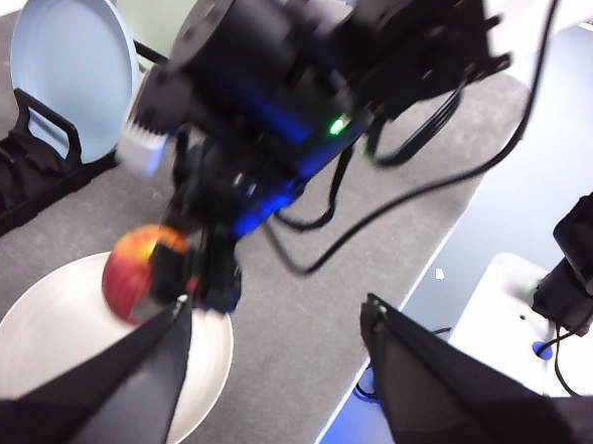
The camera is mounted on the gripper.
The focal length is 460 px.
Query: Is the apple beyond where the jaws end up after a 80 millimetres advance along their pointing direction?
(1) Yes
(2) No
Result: 1
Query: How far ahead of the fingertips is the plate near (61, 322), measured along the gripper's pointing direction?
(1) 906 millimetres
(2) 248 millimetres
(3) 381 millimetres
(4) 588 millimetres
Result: 2
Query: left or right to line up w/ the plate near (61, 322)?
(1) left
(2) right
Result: 1
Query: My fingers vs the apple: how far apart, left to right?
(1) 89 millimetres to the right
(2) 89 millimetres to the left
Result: 2
